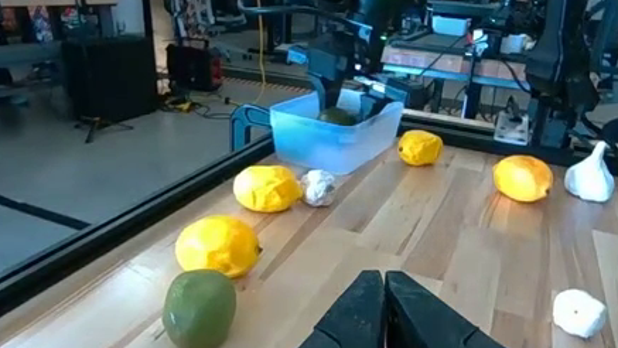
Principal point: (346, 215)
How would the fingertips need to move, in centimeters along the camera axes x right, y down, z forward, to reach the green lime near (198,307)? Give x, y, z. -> (-10.2, 3.9, 17.6)
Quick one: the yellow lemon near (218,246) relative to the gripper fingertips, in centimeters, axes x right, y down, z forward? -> (-10.5, 0.5, 23.6)
